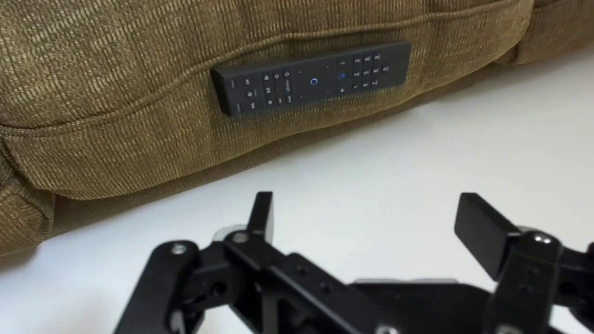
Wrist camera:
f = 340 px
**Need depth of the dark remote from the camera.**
Its depth is about 30.1 cm.

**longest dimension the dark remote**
Estimated 18.5 cm.

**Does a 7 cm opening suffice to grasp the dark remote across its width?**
yes

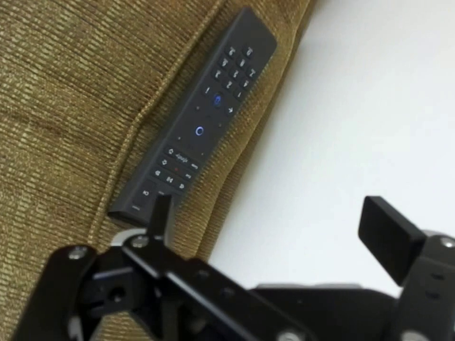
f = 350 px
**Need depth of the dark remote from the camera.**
Its depth is about 26.0 cm.

